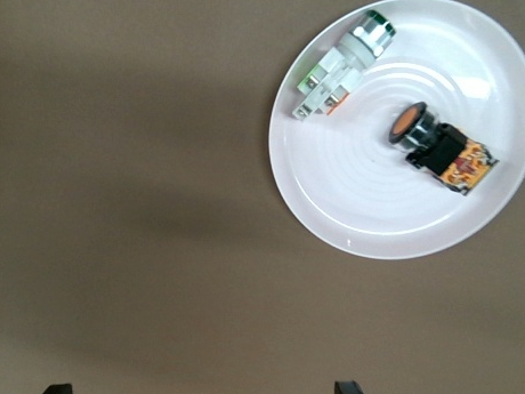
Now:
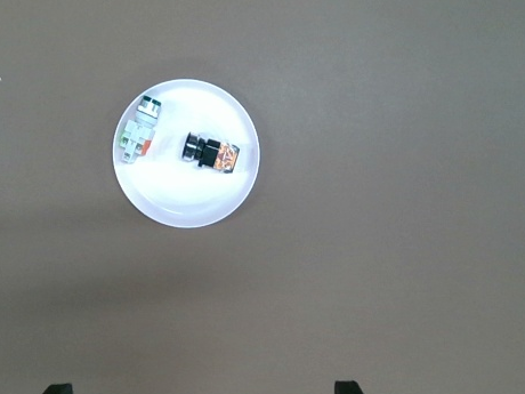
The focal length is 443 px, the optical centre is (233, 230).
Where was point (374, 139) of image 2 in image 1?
out of view
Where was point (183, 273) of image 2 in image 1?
[308, 310]
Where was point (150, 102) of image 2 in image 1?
[381, 25]
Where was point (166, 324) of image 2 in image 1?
[254, 367]
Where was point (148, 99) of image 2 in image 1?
[381, 21]
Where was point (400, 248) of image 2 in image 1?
out of view
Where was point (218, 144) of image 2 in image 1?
[464, 140]
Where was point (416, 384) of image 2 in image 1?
out of view
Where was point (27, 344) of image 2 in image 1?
[52, 324]
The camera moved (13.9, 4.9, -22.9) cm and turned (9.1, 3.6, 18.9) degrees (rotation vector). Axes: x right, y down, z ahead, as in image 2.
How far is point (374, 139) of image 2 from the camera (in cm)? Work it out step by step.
In image 1: out of view, so can't triangulate
Depth ≈ 57.3 cm
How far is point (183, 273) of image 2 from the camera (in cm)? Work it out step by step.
In image 1: (308, 310)
Lens distortion: small
Without the rotation = (308, 310) rotated by (-9.1, -3.6, -18.9) degrees = (316, 357)
Parallax in x = 316 - 183 = 133 px
Pixels from centre = 316 - 233 = 83 px
Depth = (focal length * move right - pixels from centre * move ahead) / parallax = (443 * 13.9 - 83 * (-22.9)) / 133 = (6157.7 - (-1900.7)) / 133 = 8058.4 / 133 = 60.6 cm
